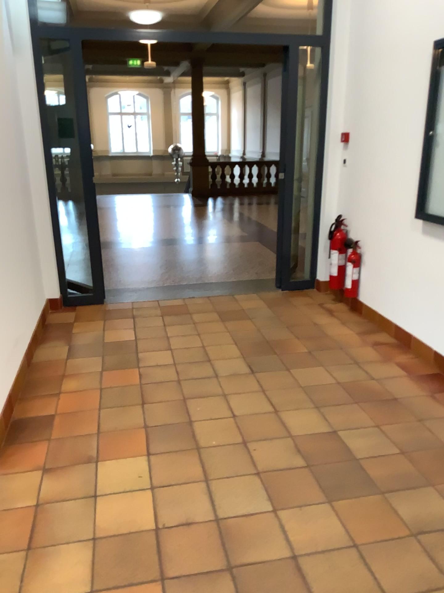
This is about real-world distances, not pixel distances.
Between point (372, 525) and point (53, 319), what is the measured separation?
10.2 feet

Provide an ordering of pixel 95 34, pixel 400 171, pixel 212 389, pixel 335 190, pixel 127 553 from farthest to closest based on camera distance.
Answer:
pixel 335 190
pixel 95 34
pixel 400 171
pixel 212 389
pixel 127 553

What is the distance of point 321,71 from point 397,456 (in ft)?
11.5

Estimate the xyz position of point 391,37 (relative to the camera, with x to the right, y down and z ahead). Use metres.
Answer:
(1.25, -1.87, 3.60)

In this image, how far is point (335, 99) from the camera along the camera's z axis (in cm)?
451

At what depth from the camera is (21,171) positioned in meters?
3.40

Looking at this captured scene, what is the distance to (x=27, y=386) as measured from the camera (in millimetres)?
3094

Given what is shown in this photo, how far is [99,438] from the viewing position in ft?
8.46

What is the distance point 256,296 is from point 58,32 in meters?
2.87

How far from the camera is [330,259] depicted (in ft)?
15.3

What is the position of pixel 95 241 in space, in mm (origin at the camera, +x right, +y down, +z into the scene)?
(-1188, -461, 4582)

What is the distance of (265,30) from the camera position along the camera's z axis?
4285 millimetres

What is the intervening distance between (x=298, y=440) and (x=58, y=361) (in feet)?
5.95

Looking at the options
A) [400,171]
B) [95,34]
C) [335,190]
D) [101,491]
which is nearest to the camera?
[101,491]

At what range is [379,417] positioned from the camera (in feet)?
9.15

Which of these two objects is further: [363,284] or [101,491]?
[363,284]

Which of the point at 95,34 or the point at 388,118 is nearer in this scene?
the point at 388,118

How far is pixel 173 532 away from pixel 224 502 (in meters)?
0.27

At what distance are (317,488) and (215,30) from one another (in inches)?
146

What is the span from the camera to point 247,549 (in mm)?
1888

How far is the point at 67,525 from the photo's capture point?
200 cm

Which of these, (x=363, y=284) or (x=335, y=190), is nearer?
(x=363, y=284)

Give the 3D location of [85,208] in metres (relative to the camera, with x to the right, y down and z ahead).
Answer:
(-1.22, -0.73, 4.39)
